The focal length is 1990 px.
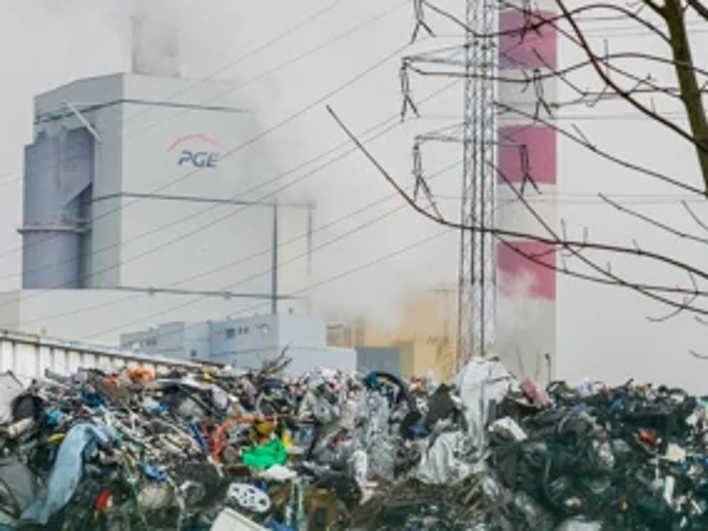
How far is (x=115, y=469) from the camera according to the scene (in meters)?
12.5

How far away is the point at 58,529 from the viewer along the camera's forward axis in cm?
1233

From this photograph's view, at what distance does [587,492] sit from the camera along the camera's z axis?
12898mm

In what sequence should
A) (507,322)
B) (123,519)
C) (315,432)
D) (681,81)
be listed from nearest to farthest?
(681,81)
(123,519)
(315,432)
(507,322)

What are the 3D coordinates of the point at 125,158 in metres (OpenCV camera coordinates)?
(-6.50, -3.06, 56.53)

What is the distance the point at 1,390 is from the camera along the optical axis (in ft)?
51.6

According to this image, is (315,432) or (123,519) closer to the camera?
(123,519)

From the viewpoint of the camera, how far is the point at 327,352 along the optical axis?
48.1 metres

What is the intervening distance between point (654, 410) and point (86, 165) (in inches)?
1791

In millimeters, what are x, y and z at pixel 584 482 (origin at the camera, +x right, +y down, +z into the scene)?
(1477, 1398, 12946)

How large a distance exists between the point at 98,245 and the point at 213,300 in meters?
3.72

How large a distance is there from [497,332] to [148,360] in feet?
68.7

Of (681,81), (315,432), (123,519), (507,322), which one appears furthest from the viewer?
(507,322)

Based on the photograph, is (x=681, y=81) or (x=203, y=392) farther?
(x=203, y=392)

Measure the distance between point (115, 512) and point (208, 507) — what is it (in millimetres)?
856

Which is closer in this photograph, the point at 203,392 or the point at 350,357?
the point at 203,392

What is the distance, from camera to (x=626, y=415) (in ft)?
45.7

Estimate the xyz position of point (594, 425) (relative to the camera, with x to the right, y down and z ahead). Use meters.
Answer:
(1.58, 1.06, 13.31)

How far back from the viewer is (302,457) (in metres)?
14.8

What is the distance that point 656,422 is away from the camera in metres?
13.9

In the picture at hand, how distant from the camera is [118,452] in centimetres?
1263

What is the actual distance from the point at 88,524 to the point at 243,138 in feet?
154

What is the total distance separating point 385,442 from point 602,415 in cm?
175
